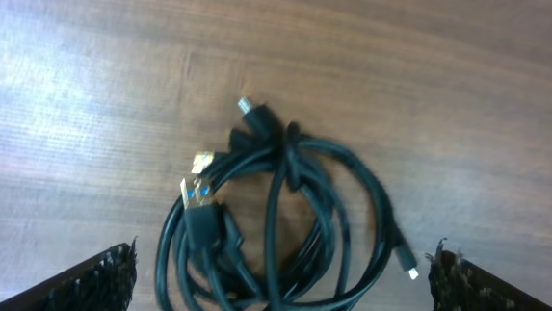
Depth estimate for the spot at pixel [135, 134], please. 8.1 in
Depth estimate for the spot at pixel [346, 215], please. 8.9 in
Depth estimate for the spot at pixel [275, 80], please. 8.6 in
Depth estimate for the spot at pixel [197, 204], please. 5.7 in
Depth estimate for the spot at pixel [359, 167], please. 8.9 in
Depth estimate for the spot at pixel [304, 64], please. 8.7 in
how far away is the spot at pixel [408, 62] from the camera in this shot 9.2 in
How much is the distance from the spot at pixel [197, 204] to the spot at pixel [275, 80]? 4.3 in
